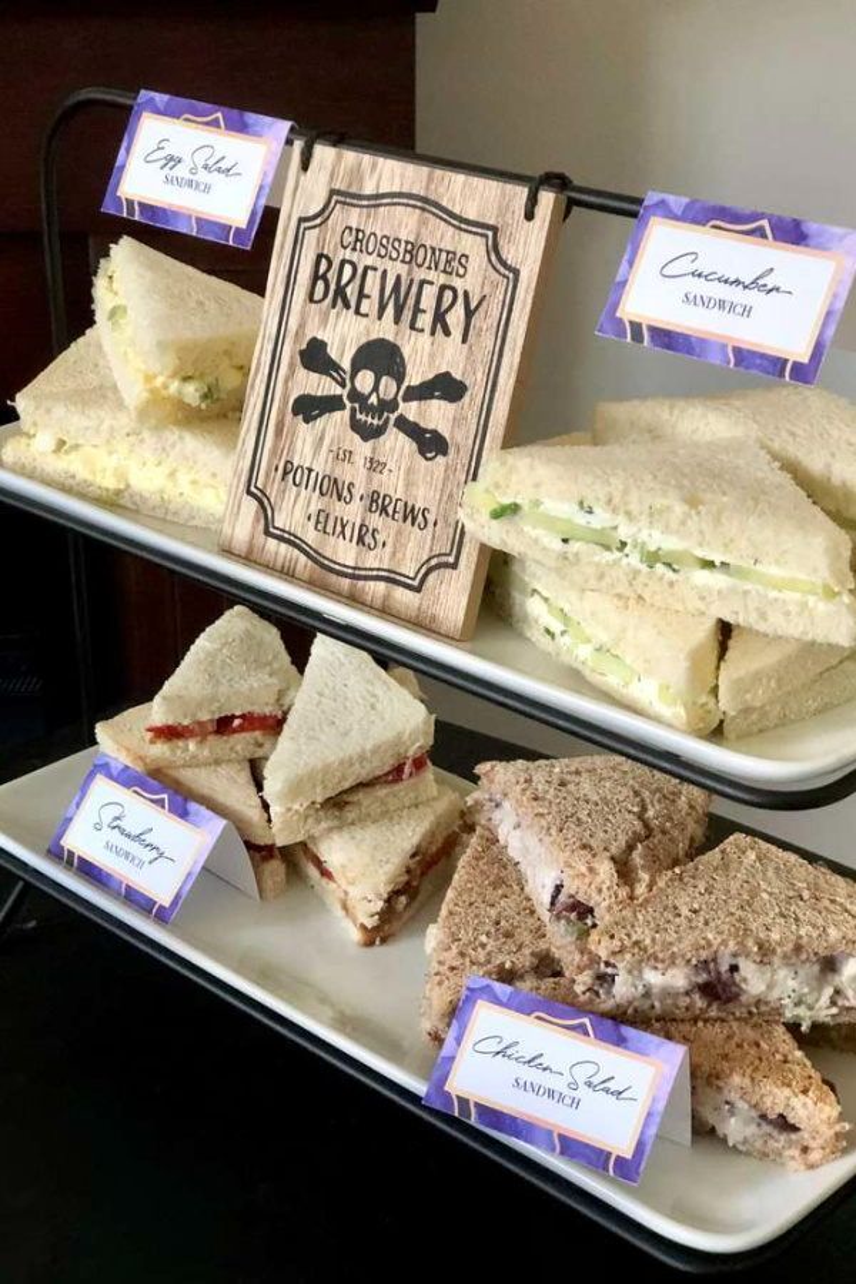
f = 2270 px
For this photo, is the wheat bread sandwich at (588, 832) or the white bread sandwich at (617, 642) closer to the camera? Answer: the white bread sandwich
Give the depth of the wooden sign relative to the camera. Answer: approximately 84.8cm
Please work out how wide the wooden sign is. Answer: approximately 9.8cm
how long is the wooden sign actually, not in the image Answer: approximately 16.3cm
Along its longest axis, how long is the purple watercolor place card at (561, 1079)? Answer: approximately 9.4cm
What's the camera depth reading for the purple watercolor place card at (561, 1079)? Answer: approximately 83.0cm
